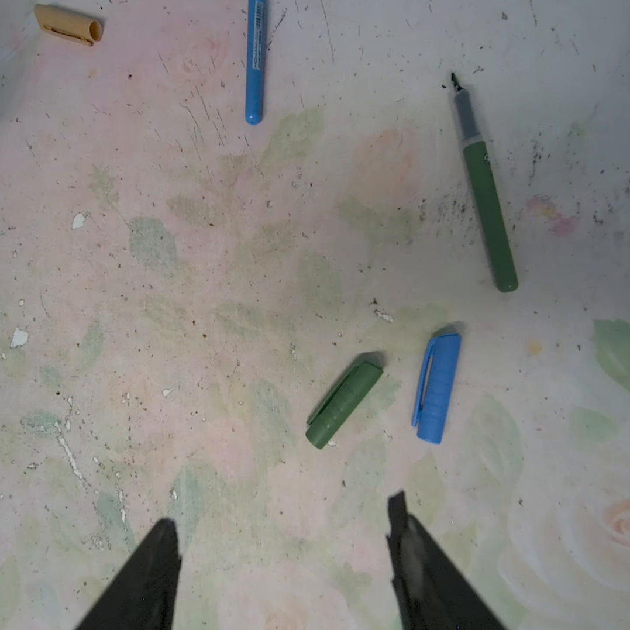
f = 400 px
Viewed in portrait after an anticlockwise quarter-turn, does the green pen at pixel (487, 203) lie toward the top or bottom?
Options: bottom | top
top
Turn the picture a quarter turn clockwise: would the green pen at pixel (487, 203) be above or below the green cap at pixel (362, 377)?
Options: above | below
below
